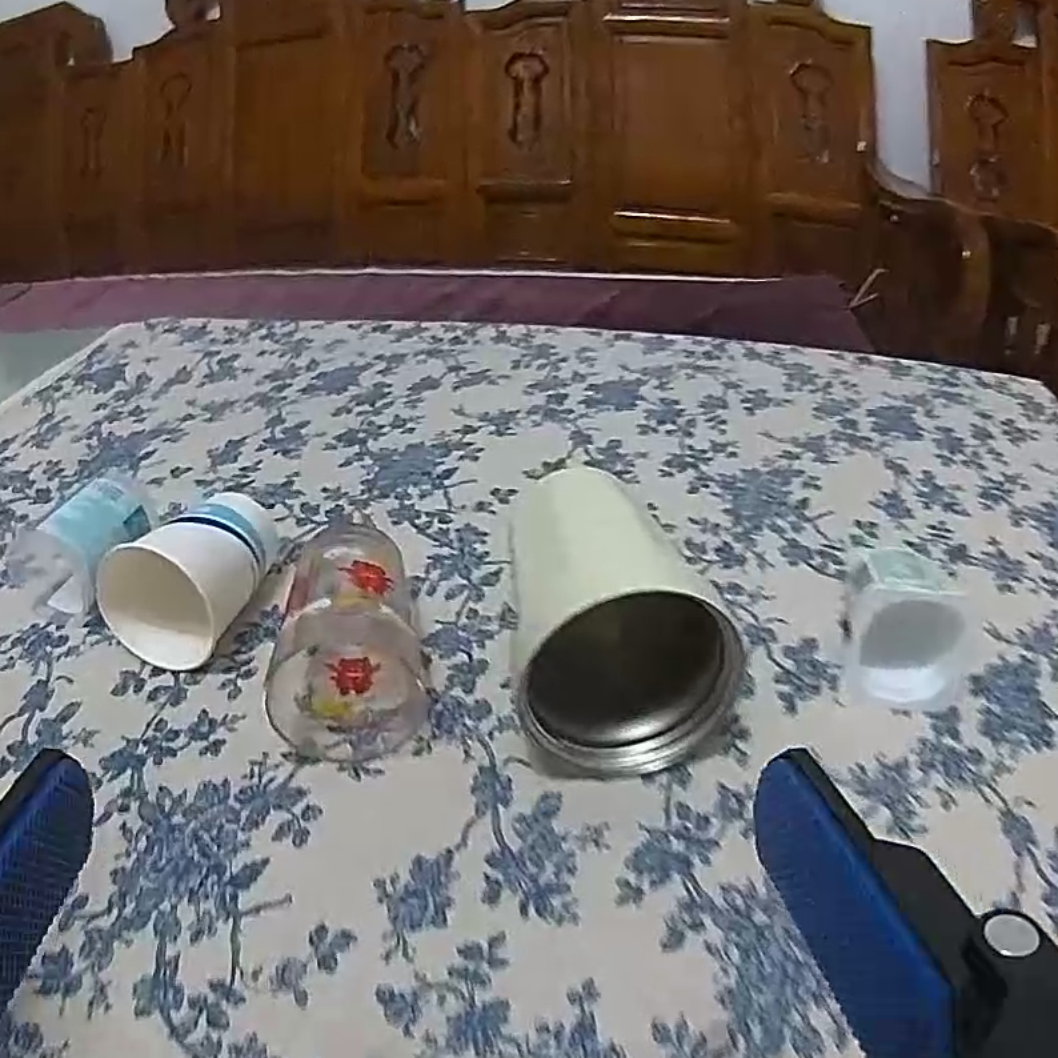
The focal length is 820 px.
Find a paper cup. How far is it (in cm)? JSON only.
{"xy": [189, 578], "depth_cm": 36.6}
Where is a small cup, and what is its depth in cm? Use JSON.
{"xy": [905, 628], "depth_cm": 31.5}
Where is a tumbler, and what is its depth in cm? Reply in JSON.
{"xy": [616, 628], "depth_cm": 34.4}
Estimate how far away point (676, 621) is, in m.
0.34
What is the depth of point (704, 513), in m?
0.48
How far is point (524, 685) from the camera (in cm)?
30.1
